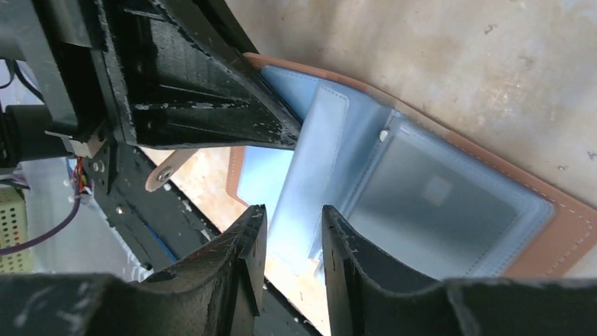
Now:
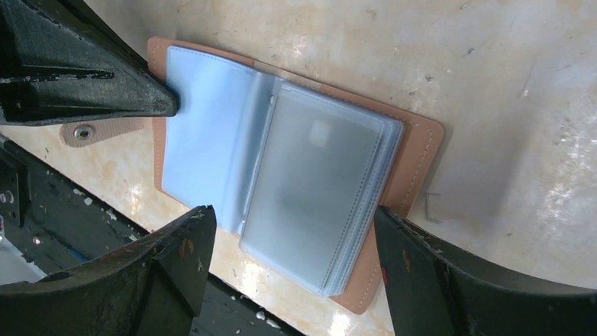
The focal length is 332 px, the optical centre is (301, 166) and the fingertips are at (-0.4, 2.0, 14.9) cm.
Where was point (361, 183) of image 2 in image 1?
[475, 259]
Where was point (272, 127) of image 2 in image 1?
[378, 167]
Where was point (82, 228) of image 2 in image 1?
[159, 210]
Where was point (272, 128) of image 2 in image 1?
[378, 168]
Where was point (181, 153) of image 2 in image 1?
[264, 170]
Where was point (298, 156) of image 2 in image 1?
[405, 207]
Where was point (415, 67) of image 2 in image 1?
[575, 138]
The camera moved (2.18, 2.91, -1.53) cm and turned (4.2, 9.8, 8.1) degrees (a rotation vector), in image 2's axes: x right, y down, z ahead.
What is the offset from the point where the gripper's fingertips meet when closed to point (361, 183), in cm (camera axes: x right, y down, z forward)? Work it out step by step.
In image 1: (475, 259)
Lens distortion: small
With the camera's turn undone = (475, 259) rotated by (-4.2, -9.8, -8.1) degrees = (423, 257)
Parallax in y = 257 - 183 = 74 px
Pixels from centre = 257 - 166 = 91 px
Depth = (focal length × move down - pixels from centre × move ahead) / parallax = (332 × 2.91 - 91 × (-1.53)) / 74 = (966.12 - (-139.23)) / 74 = 1105.35 / 74 = 14.9 cm
Right of the camera = (x - centre x) × depth / focal length = (361 - 301) × 14.9 / 332 = 2.7 cm
Down from the camera = (y - centre y) × depth / focal length = (183 - 166) × 14.9 / 332 = 0.8 cm
Offset = (right, down, depth) - fingertips = (2.7, 0.8, 14.9) - (-0.4, 2.0, 14.9) = (3.1, -1.2, 0.0) cm
Would closing now pinch that exact spot? maybe
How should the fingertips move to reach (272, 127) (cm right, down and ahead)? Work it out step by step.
In image 1: (378, 167)
Lens distortion: small
With the camera's turn undone = (378, 167) rotated by (-4.2, -9.8, -8.1) degrees = (321, 184)
Parallax in y = 184 - 127 = 57 px
Pixels from centre = 184 - 166 = 18 px
Depth = (focal length × move down - pixels from centre × move ahead) / parallax = (332 × 2.91 - 18 × (-1.53)) / 57 = (966.12 - (-27.54)) / 57 = 993.66 / 57 = 17.4 cm
Right of the camera = (x - centre x) × depth / focal length = (272 - 301) × 17.4 / 332 = -1.5 cm
Down from the camera = (y - centre y) × depth / focal length = (127 - 166) × 17.4 / 332 = -2.0 cm
Offset = (right, down, depth) - fingertips = (-1.5, -2.0, 17.4) - (-0.4, 2.0, 14.9) = (-1.1, -4.0, 2.5) cm
Would closing now pinch that exact spot? no
